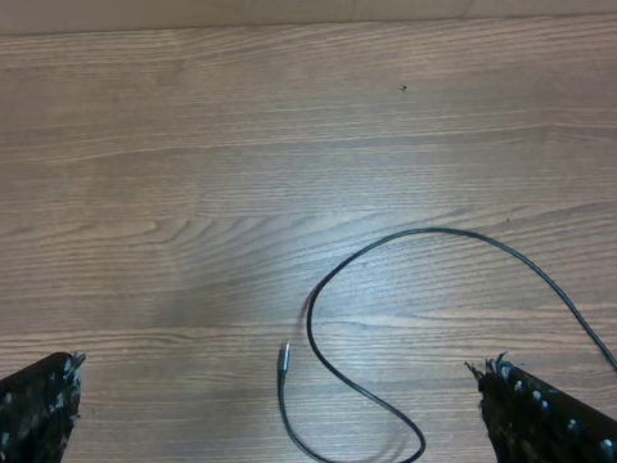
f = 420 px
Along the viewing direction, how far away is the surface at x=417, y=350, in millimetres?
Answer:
472 millimetres
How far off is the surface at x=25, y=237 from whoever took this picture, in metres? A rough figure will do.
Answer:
0.47 metres
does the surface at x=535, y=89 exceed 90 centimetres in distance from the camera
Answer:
No
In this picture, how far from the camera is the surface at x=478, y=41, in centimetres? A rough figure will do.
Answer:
55 centimetres
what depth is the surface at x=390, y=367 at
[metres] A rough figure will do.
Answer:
0.47 metres
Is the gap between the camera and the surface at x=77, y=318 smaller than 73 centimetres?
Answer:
Yes
